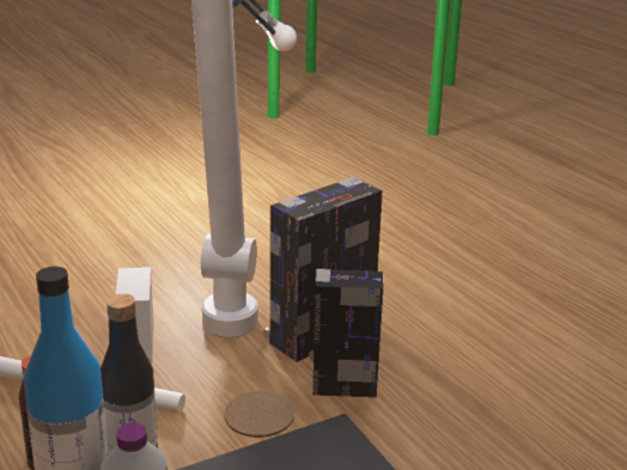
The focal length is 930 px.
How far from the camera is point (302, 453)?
1.11 m

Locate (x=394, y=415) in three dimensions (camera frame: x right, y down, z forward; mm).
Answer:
(104, 233, 1214)

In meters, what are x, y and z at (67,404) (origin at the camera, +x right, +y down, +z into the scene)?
(-0.245, 0.169, 0.945)

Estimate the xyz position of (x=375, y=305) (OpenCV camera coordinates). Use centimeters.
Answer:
(7.8, 8.9, 118.1)

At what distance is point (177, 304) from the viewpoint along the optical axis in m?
1.45

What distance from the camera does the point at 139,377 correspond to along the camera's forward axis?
1031 millimetres

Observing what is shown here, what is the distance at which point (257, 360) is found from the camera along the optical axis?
4.321 feet

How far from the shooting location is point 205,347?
1.34 m

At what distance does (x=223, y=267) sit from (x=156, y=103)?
1.05 meters

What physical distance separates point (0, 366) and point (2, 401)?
0.173 feet

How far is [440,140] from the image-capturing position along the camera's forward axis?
209.4 cm

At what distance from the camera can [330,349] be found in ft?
3.98

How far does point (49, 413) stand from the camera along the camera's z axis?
947 mm

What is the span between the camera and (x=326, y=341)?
47.58 inches

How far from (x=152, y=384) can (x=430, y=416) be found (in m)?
0.37
